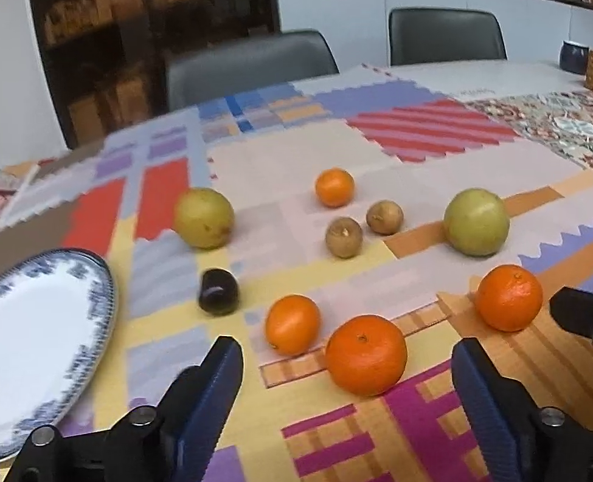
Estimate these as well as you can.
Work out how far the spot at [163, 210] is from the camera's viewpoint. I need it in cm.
About 36.4 centimetres
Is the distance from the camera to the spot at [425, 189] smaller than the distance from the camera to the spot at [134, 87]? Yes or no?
Yes
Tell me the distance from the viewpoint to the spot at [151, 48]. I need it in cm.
About 114.5 centimetres
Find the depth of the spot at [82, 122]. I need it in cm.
About 118.2 centimetres
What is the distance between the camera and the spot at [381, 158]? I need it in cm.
About 38.3 centimetres
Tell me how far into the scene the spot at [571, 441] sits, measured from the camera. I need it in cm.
About 5.5 centimetres
